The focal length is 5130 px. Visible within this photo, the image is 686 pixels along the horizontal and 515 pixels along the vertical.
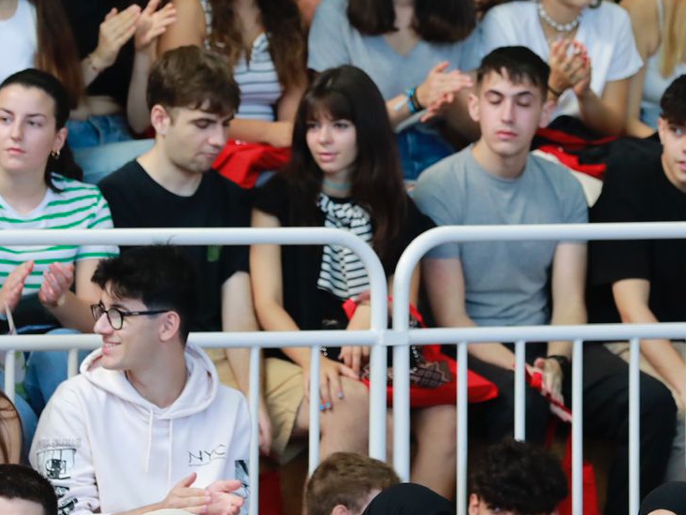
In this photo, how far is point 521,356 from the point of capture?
13.5m

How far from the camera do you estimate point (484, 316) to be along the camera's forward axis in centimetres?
1499

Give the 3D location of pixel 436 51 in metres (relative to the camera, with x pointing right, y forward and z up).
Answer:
(0.30, 16.72, 0.67)

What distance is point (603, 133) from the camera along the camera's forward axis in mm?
17076

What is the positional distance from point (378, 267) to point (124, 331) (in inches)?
38.1

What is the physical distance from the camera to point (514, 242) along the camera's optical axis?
14887mm

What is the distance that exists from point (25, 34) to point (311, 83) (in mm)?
941

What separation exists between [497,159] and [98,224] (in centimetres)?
170

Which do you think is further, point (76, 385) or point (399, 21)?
point (399, 21)

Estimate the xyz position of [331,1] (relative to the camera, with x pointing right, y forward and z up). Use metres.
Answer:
(-0.04, 16.68, 0.83)

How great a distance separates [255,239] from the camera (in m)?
13.0

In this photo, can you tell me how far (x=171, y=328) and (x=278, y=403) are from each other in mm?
1421

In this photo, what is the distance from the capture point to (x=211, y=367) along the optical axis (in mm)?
13077

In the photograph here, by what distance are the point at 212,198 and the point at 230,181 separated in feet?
0.73

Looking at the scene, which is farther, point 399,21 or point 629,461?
point 399,21

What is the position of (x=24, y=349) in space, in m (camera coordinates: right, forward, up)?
(-0.81, 13.05, -0.23)

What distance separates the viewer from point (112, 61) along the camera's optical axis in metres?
16.1

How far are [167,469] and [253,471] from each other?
406 millimetres

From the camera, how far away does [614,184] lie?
51.0 ft

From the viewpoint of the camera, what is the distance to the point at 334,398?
13553mm
